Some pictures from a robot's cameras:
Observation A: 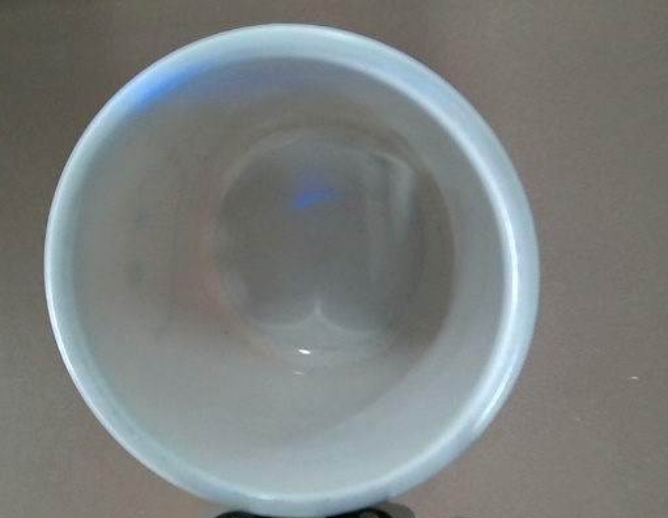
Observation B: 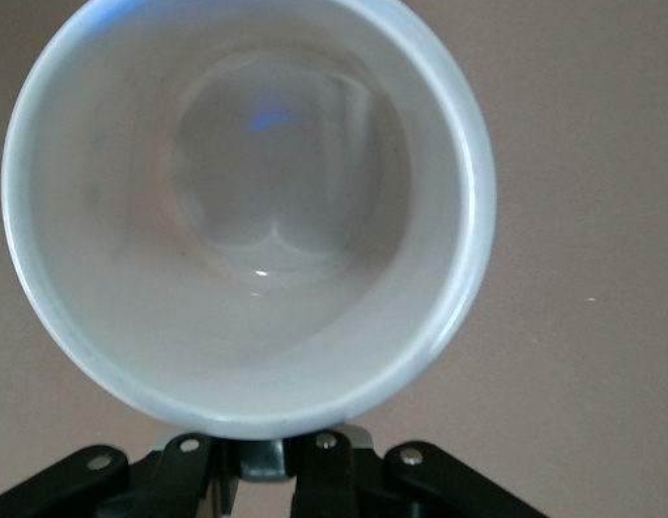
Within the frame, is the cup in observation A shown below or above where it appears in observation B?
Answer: below
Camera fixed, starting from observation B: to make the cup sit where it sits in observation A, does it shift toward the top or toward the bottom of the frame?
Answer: toward the bottom
